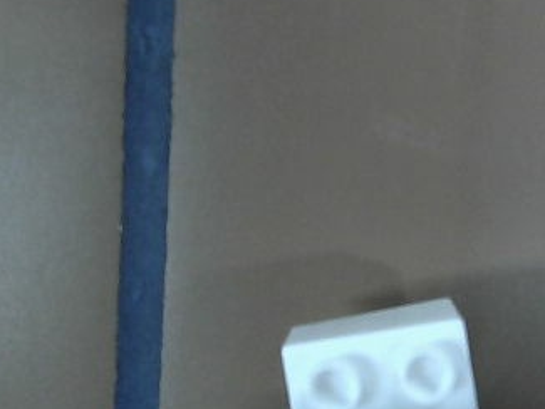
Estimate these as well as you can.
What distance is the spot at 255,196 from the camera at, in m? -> 0.173 m
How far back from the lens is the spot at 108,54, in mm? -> 175 mm
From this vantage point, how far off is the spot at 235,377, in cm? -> 17.7 cm
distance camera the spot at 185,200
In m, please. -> 0.175 m
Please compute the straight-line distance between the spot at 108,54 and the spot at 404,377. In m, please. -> 0.095 m
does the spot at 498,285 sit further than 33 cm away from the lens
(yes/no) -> no
